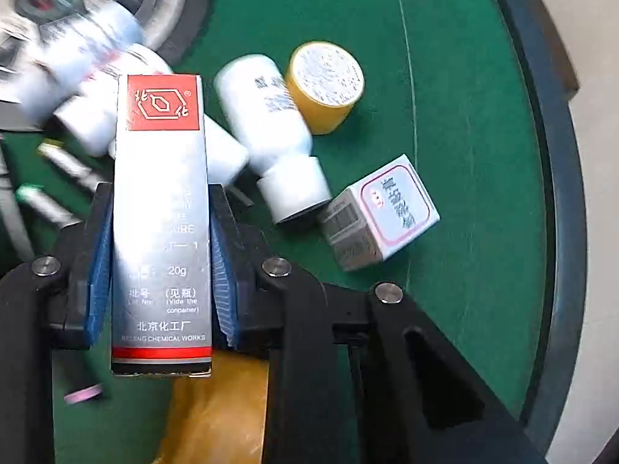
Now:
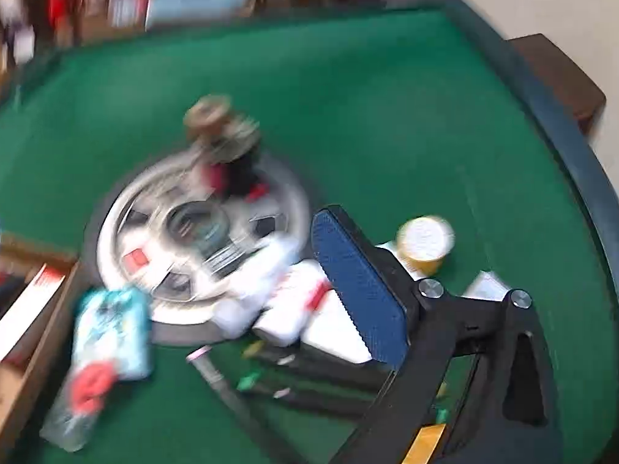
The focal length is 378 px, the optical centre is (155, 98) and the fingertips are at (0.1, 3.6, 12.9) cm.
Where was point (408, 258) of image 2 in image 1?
[298, 88]
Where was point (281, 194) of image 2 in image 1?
out of view
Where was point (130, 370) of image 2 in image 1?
out of view
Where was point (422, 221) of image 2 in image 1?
[333, 48]
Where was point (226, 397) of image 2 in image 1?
[3, 198]
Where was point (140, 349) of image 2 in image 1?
out of view
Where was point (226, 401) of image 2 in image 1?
[1, 202]
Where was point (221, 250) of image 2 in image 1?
[64, 17]
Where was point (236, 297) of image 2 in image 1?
[46, 69]
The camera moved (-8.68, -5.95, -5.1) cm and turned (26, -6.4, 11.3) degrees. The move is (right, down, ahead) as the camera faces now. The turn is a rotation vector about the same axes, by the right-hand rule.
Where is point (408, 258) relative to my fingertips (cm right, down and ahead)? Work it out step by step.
In image 1: (298, 88)
Lens distortion: too large to triangulate
Depth by eye ≈ 20.5 cm
Right of the camera ≈ 17.9 cm
Down from the camera ≈ 11.3 cm
From the fingertips = (right, down, depth) − fingertips = (17.9, 11.3, 20.5) − (0.1, 3.6, 12.9) = (17.8, 7.7, 7.6) cm
Would closing now pinch that exact spot? no
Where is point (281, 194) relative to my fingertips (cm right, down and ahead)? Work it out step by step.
In image 1: out of view, so can't triangulate
Depth by eye ≈ 33.1 cm
Right of the camera ≈ 11.7 cm
Down from the camera ≈ 9.0 cm
From the fingertips = (right, down, depth) − fingertips = (11.7, 9.0, 33.1) − (0.1, 3.6, 12.9) = (11.6, 5.4, 20.2) cm
Would closing now pinch that exact spot? no
